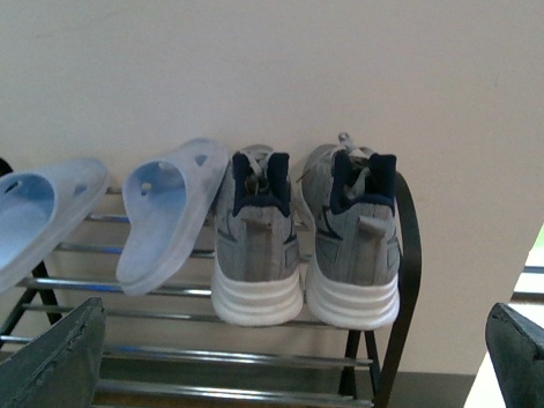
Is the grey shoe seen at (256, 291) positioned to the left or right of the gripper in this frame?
Confirmed: left.
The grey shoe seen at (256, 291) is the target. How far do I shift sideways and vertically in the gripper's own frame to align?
You'd move 1.0 cm left and 17.5 cm down.
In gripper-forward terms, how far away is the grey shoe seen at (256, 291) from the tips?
Around 21.7 cm to go.
